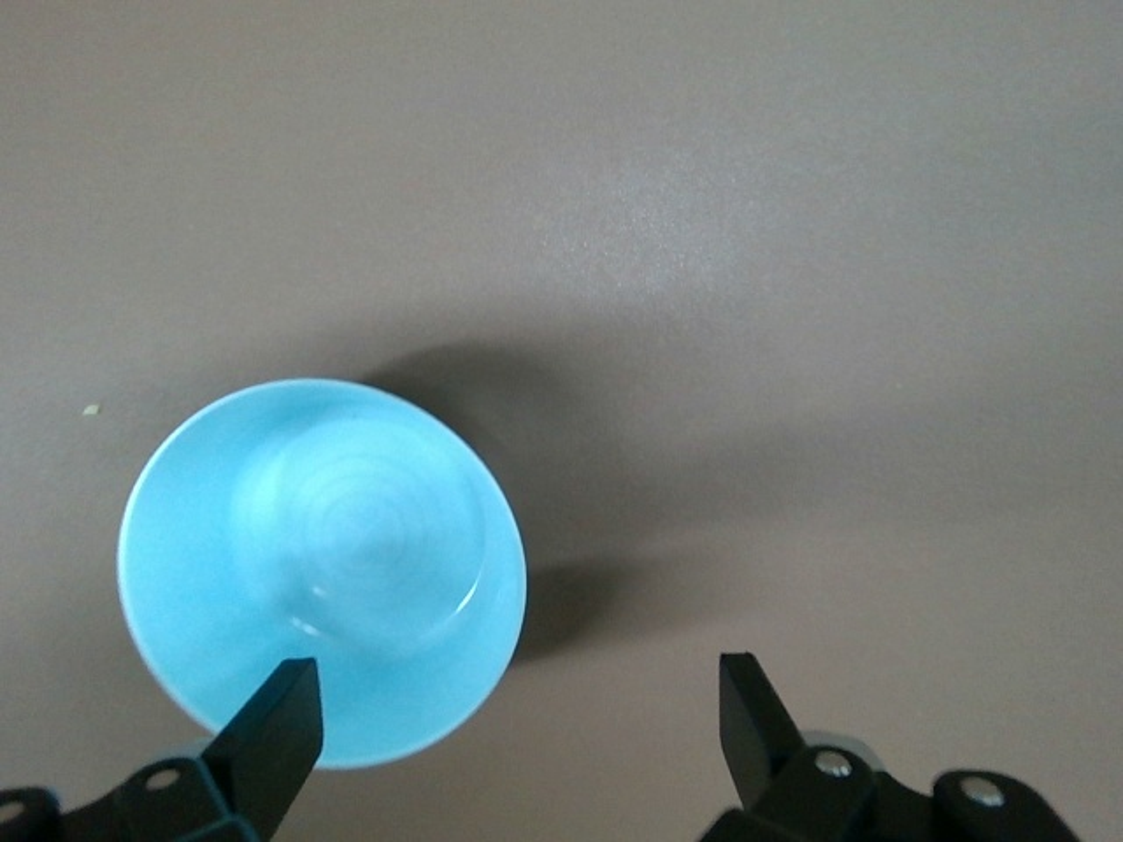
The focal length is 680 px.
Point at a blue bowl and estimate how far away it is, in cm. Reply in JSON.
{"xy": [313, 518], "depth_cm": 23.9}
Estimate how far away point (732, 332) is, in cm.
22.8
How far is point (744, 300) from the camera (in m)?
0.226
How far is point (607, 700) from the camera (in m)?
0.250
